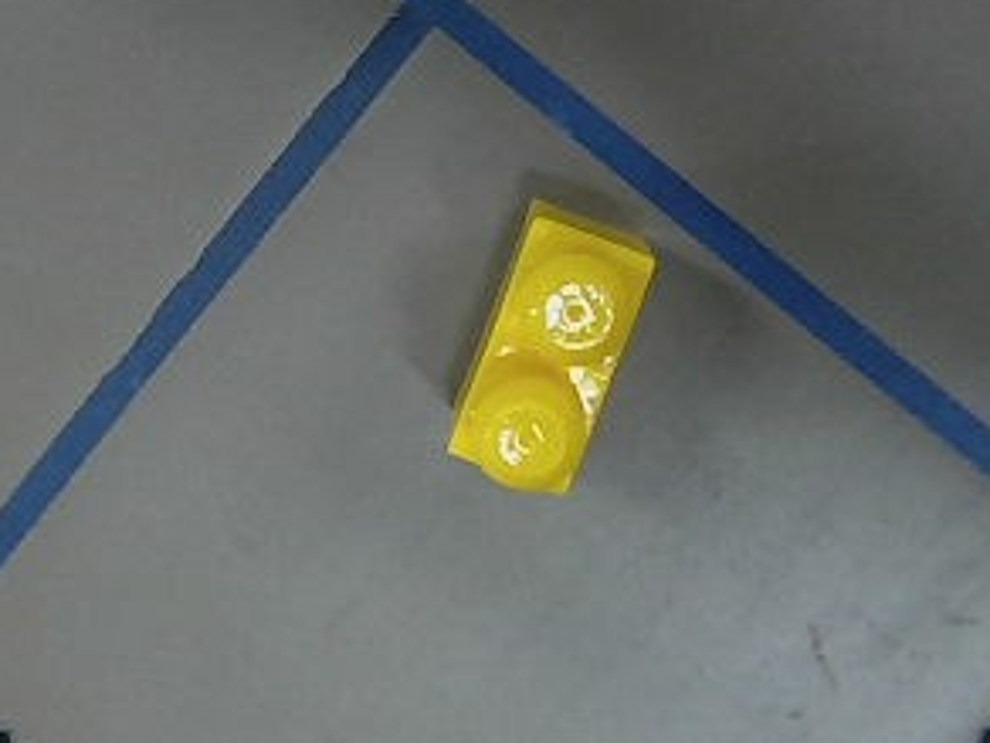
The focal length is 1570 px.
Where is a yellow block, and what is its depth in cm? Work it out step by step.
Position in the image: (581, 276)
Edges: (500, 484), (598, 223)
Apparent span = sqrt((598 - 500)^2 + (484 - 223)^2) = 279 px
Real span: about 6.5 cm
Depth = focal length * real span / apparent span = 1570 * 6.5 / 279 = 36.6 cm
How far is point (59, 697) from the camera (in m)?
0.44
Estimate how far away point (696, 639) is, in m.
0.42
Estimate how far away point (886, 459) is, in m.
0.41
